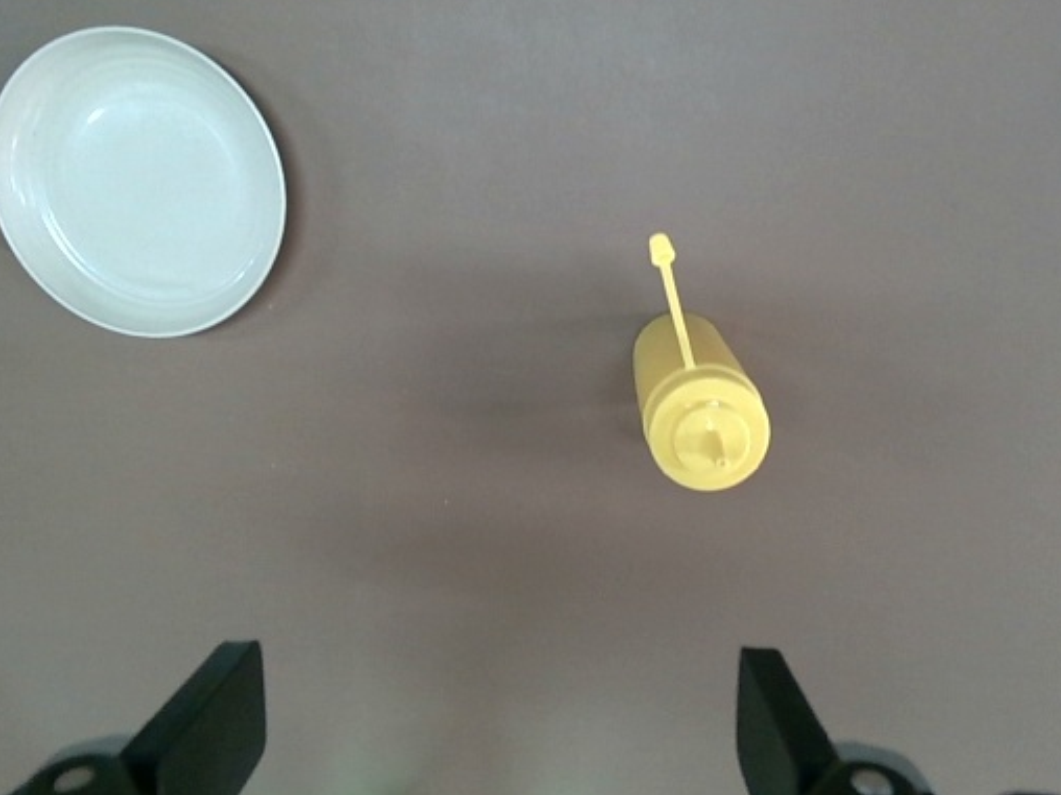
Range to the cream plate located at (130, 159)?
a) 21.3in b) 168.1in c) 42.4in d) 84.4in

a

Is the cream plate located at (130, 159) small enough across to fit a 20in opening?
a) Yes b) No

a

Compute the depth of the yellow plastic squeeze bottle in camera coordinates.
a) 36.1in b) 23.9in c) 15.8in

c

